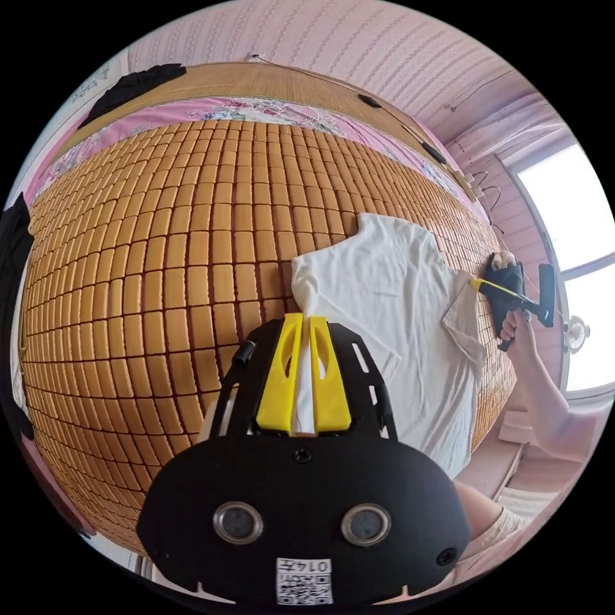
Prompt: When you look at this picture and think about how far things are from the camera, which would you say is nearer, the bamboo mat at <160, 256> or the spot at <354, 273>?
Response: the bamboo mat at <160, 256>

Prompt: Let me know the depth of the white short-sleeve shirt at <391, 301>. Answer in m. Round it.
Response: roughly 0.25 m

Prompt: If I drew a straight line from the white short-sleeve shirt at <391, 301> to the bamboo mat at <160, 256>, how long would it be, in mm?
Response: roughly 302 mm

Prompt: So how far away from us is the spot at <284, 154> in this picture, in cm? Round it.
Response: roughly 23 cm

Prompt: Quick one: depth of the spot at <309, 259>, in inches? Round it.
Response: roughly 8 in

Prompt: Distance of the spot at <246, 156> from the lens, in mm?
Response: roughly 209 mm

